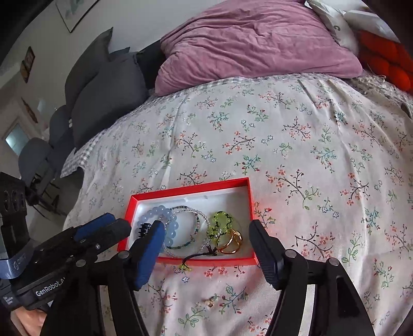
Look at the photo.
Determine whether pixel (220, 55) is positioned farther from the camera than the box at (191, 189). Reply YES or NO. YES
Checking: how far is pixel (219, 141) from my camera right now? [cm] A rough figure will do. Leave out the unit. 29
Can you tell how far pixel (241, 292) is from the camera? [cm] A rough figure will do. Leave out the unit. 15
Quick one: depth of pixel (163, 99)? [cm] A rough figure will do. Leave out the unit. 54
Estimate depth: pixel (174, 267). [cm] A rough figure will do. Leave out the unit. 20
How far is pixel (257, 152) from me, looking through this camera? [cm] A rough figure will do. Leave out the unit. 25
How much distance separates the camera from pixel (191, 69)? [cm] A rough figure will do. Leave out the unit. 45
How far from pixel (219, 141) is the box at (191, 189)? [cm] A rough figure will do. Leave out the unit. 13
